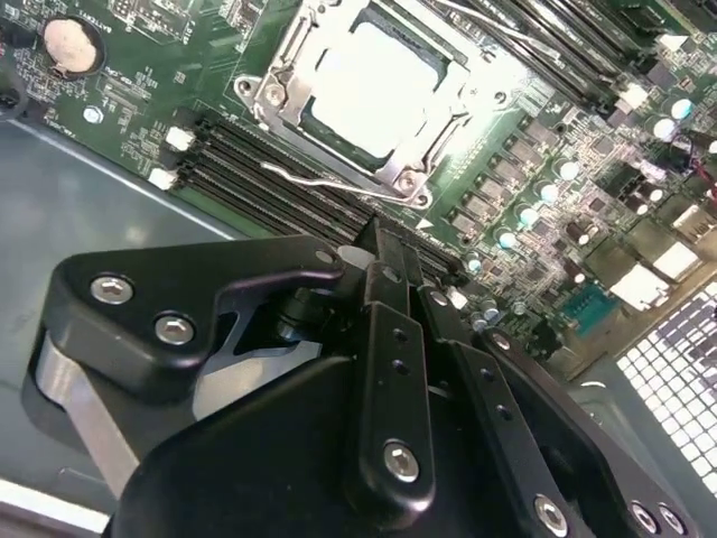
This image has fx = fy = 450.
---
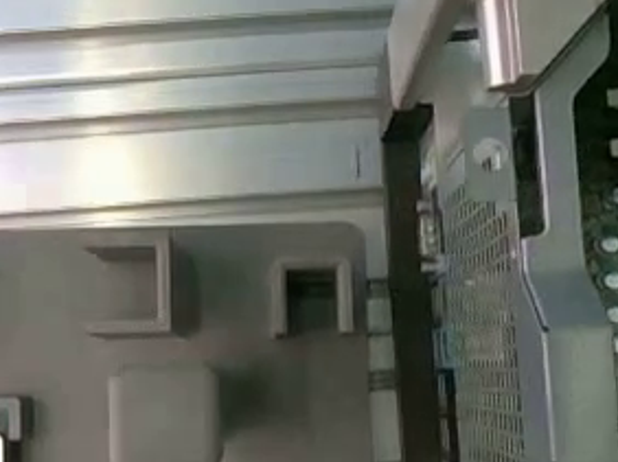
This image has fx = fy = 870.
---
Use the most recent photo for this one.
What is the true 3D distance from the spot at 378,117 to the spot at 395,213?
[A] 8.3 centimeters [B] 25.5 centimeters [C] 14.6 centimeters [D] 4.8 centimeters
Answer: D
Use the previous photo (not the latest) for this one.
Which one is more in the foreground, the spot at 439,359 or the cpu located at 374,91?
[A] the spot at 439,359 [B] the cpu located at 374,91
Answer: A
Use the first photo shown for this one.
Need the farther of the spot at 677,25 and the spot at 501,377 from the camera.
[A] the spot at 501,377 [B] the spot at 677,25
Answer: B
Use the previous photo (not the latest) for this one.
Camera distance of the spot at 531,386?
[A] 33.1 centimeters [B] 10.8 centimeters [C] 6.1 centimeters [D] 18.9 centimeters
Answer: B
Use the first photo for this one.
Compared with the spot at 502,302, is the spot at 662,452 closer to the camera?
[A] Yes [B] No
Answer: A
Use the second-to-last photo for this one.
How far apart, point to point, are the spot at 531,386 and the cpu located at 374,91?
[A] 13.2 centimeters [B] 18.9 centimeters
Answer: A
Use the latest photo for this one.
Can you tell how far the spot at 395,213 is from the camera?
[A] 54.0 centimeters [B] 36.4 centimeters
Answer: B
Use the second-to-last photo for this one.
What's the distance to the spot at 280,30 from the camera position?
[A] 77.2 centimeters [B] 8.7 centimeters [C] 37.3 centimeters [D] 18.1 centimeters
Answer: D
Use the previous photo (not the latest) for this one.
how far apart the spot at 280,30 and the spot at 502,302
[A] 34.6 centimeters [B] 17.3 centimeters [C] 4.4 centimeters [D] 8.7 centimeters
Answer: B
